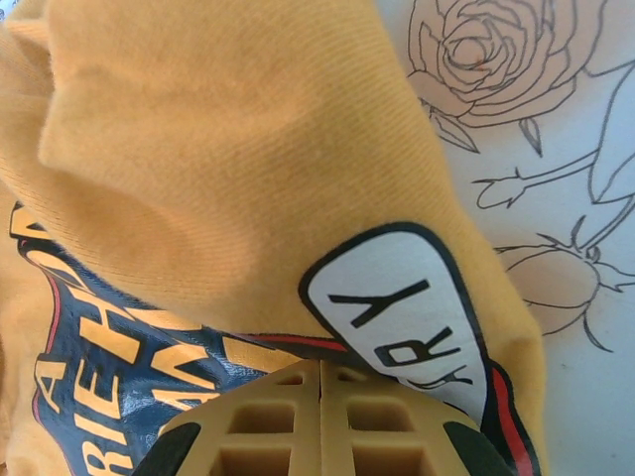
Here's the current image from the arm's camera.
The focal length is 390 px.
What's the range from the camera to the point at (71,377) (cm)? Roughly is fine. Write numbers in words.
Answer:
Fourteen centimetres
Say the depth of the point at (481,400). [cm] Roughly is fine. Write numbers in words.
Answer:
Seven centimetres
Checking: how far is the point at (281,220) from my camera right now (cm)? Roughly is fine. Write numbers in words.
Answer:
Six centimetres
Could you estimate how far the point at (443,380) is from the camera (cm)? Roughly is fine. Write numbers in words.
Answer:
Seven centimetres
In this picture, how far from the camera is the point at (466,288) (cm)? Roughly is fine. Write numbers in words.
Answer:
Six centimetres
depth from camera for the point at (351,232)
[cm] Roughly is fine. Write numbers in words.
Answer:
Six centimetres
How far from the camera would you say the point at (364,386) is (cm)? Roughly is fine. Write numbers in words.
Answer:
Eight centimetres
